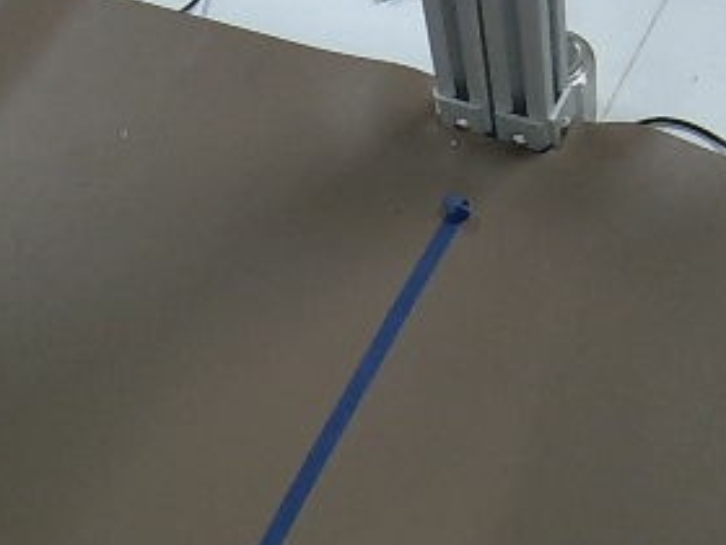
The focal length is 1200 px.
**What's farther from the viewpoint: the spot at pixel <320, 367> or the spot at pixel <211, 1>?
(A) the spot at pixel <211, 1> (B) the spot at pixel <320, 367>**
A

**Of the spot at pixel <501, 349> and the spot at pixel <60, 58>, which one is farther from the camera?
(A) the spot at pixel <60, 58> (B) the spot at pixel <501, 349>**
A

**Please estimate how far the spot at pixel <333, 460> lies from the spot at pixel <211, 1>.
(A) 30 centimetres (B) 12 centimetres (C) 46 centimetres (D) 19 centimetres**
C

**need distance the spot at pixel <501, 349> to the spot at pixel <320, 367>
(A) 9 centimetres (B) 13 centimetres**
A

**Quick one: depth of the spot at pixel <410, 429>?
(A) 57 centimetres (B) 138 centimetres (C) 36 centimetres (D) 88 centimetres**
A

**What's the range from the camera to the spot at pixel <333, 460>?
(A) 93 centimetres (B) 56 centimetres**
B

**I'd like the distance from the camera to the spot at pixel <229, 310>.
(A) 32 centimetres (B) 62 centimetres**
B

